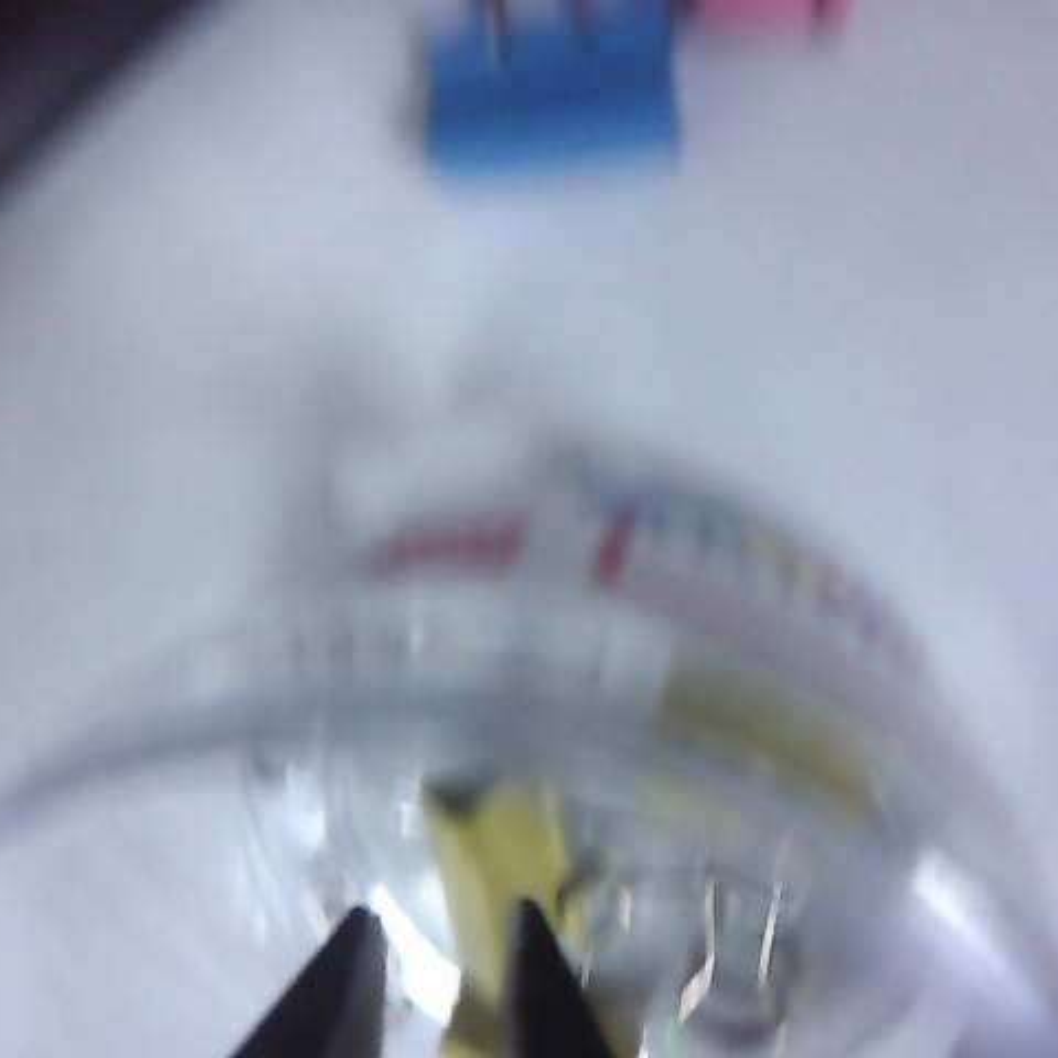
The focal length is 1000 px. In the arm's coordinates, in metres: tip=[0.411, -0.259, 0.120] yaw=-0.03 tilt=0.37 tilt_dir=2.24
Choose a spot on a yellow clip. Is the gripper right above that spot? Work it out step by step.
Yellow clip: at (486, 851)
Spot straight below the gripper: (538, 775)
Offset right in the picture ≈ -0.007 m
Offset up in the picture ≈ -0.011 m
Picture right, in the arm's axes = (cos(yaw), sin(yaw)) = (cos(-0.03), sin(-0.03)) = (1.000, -0.030)
Picture up, in the arm's axes = (-sin(yaw), cos(yaw)) = (0.030, 1.000)
Move = offset right × picture right + offset up × picture up = -0.007 × (1.000, -0.030) + (-0.011) × (0.030, 1.000) = (-0.007, -0.011) m
Goal = tip + move = (0.411, -0.259) + (-0.007, -0.011) = (0.404, -0.270) m
Length of the move = √((-0.007)² + (-0.011)²) = 0.013 m
Lined up (within 0.02 m)? 0.013 < 0.02, so yes
